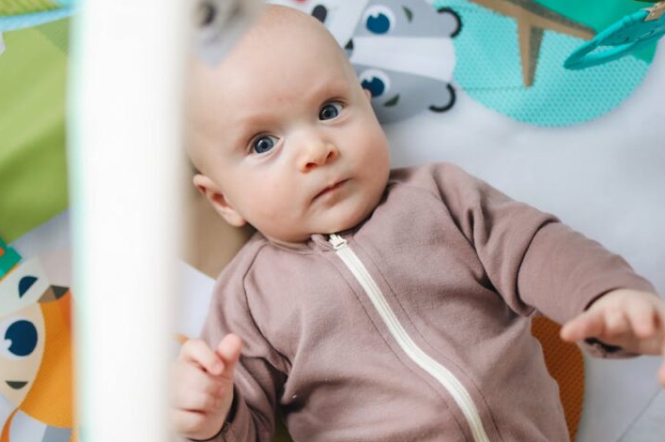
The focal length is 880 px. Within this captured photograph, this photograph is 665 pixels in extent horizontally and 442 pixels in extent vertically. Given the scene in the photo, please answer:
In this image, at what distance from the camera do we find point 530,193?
84cm

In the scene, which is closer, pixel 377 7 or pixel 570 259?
pixel 570 259

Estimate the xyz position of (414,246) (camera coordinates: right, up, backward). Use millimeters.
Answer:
(66, -20, -710)

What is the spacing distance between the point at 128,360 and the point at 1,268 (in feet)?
1.90

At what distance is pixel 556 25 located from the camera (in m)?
0.87

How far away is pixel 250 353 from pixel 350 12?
1.19 feet

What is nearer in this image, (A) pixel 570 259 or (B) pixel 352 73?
(A) pixel 570 259

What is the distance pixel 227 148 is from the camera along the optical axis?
0.69m

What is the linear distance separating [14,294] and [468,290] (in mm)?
407

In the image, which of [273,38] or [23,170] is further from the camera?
[23,170]

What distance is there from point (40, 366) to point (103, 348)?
0.56 m

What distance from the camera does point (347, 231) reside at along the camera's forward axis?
0.74 m

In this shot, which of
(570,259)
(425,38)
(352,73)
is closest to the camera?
(570,259)

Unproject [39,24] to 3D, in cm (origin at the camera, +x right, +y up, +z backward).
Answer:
(-29, 19, -86)

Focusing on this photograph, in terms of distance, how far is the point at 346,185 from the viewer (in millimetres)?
705

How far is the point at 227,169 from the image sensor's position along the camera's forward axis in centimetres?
70

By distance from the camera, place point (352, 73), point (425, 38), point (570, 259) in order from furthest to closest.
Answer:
point (425, 38), point (352, 73), point (570, 259)

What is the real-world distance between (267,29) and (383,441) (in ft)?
1.10

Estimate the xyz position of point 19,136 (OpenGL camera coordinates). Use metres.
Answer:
(-0.29, 0.08, -0.82)

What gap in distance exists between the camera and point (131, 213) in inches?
10.2

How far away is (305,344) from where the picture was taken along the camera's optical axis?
697 millimetres

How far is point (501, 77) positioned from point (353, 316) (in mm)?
310

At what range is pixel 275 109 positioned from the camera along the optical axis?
2.22 feet
